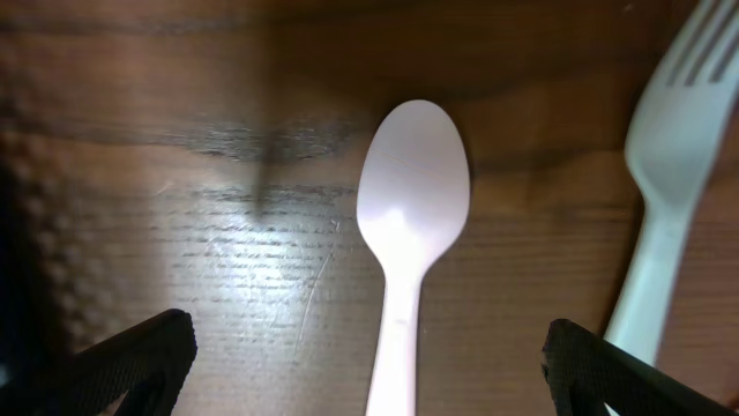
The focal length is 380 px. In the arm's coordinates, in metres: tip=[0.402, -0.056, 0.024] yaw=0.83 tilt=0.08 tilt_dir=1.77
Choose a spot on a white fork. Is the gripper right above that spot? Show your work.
White fork: pixel (670, 173)
Going straight down, the gripper lands at: (361, 271)
Error right in the image ≈ 0.096 m
Error up in the image ≈ 0.035 m
Image right, in the arm's axes = (cos(yaw), sin(yaw)) = (cos(0.83), sin(0.83)) = (0.675, 0.738)
Image up, in the arm's axes = (-sin(yaw), cos(yaw)) = (-0.738, 0.675)
Move = error right * image right + error up * image up = 0.096 * (0.675, 0.738) + 0.035 * (-0.738, 0.675) = (0.039, 0.094) m
Target = tip + move = (0.402, -0.056) + (0.039, 0.094) = (0.441, 0.038) m
Length of the move = sqrt(0.039^2 + 0.094^2) = 0.102 m
Lined up (within 0.02 m)? 0.102 >= 0.02, so no
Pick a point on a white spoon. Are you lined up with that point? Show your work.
White spoon: pixel (410, 208)
Going straight down, the gripper lands at: (361, 271)
Error right in the image ≈ 0.015 m
Error up in the image ≈ 0.023 m
Image right, in the arm's axes = (cos(yaw), sin(yaw)) = (cos(0.83), sin(0.83)) = (0.675, 0.738)
Image up, in the arm's axes = (-sin(yaw), cos(yaw)) = (-0.738, 0.675)
Move = error right * image right + error up * image up = 0.015 * (0.675, 0.738) + 0.023 * (-0.738, 0.675) = (-0.007, 0.027) m
Target = tip + move = (0.402, -0.056) + (-0.007, 0.027) = (0.395, -0.029) m
Length of the move = sqrt((-0.007)^2 + 0.027^2) = 0.028 m
Lined up (within 0.02 m)? 0.028 >= 0.02, so no
